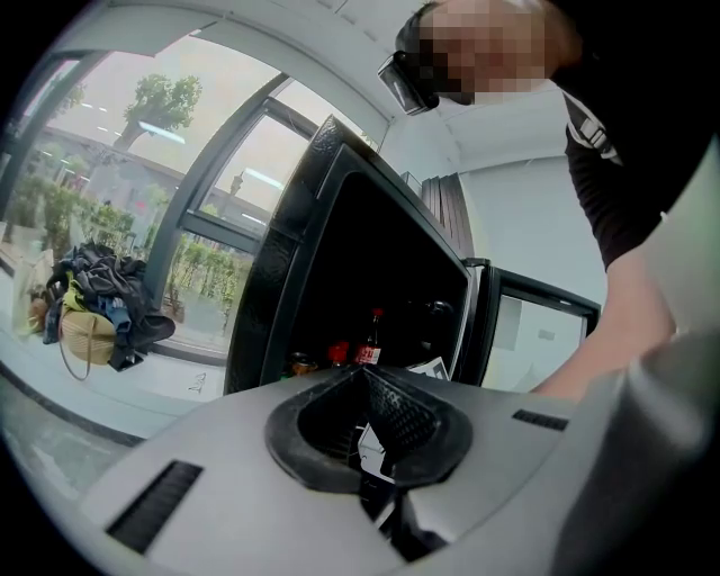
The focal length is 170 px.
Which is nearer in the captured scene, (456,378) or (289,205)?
(289,205)

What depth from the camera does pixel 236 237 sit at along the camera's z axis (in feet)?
2.329

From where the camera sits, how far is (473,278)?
1.025 feet

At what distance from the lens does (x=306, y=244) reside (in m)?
0.105

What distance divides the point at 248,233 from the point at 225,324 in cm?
47.8

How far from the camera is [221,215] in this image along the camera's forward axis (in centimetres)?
66.0

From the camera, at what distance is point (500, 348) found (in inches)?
11.19

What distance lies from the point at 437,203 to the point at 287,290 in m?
1.043

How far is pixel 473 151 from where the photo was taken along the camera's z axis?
1489 millimetres

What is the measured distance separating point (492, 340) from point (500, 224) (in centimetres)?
168.7

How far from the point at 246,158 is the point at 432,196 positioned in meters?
1.092

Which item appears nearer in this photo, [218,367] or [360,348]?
[360,348]

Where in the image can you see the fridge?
(338,248)

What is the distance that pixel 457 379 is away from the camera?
296mm

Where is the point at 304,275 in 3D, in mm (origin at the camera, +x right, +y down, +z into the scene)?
(-36, -6, 106)

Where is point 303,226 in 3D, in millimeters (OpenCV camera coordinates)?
(-37, -37, 103)

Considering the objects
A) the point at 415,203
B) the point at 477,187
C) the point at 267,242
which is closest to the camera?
the point at 267,242

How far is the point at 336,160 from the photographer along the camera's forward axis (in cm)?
11.3
